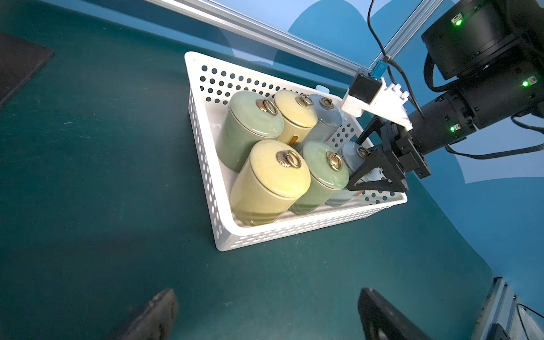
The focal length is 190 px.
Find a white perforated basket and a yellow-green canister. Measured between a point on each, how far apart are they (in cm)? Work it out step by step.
White perforated basket: at (218, 78), depth ≈ 29.7 cm
Yellow-green canister: at (272, 180), depth ≈ 19.8 cm
Offset in the image plane ≈ 17.2 cm
Depth offset = 29.7 - 19.8 = 9.9 cm
Distance = √(offset in the image plane² + depth offset²) = √(17.2² + 9.9²) = 19.8 cm
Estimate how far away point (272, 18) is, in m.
0.455
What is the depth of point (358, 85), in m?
0.222
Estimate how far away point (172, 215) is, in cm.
22.0
